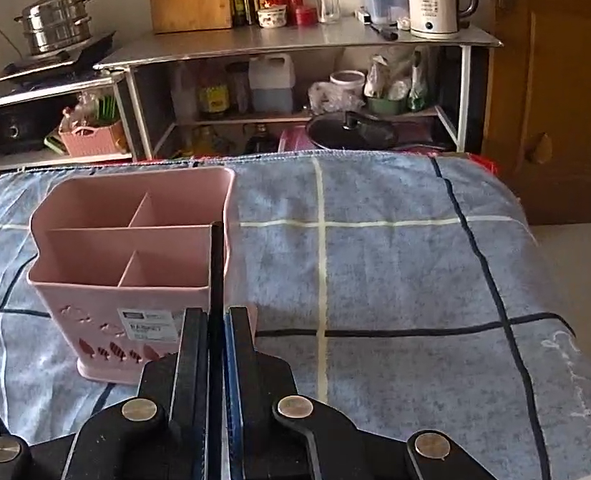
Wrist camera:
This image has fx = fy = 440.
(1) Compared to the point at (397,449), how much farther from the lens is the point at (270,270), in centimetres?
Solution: The point at (270,270) is 35.2 cm farther back.
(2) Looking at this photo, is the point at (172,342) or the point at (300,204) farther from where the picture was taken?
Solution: That would be the point at (300,204).
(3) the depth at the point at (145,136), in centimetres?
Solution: I'd estimate 132.3 cm.
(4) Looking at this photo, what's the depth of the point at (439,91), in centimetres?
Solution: Maybe 150.5 cm.
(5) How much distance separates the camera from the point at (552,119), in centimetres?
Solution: Maybe 130.9 cm.
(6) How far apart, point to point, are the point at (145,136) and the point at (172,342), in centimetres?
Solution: Estimated: 117.3 cm.
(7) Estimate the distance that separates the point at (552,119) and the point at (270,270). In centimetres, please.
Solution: Close to 135.7 cm.
